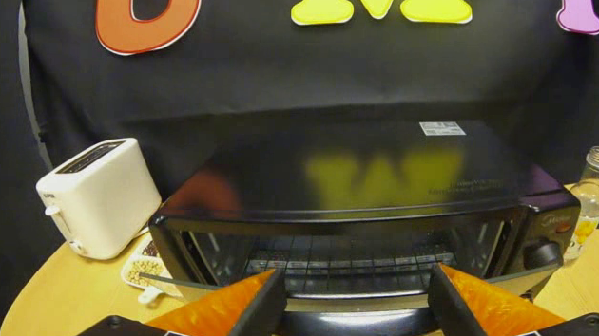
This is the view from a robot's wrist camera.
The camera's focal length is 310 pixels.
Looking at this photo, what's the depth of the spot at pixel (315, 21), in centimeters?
43.9 cm, roughly.
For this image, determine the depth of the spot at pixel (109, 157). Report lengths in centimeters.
About 41.2 cm.
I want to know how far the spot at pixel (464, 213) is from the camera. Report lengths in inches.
Somewhere near 6.2 in.
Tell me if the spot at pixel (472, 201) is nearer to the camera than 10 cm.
no
